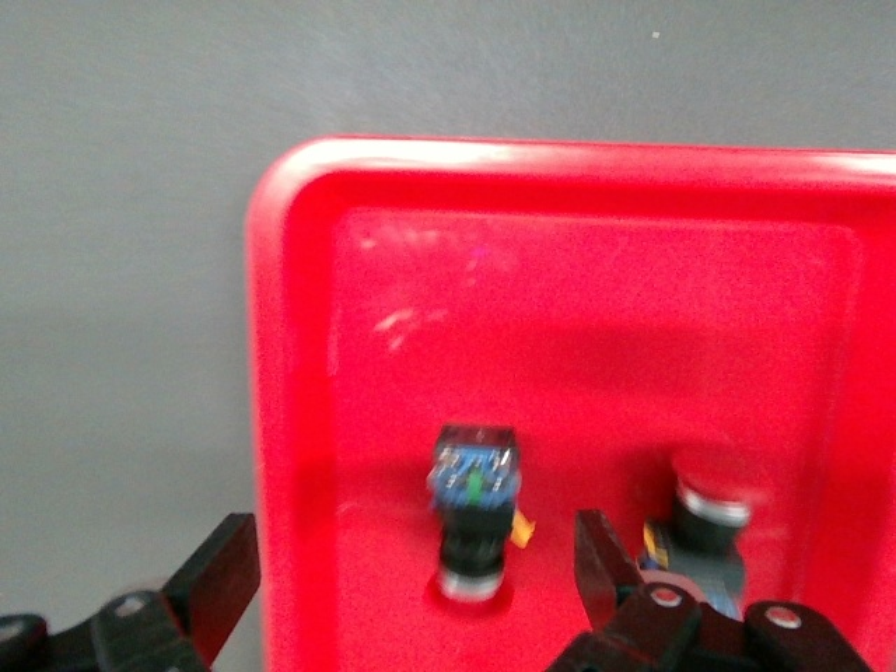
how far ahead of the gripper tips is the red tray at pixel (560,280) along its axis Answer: Around 7.2 cm.
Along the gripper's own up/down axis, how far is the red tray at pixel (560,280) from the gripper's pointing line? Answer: Up by 8.2 cm.
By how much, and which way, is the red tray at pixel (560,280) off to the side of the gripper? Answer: Right by 5.6 cm.
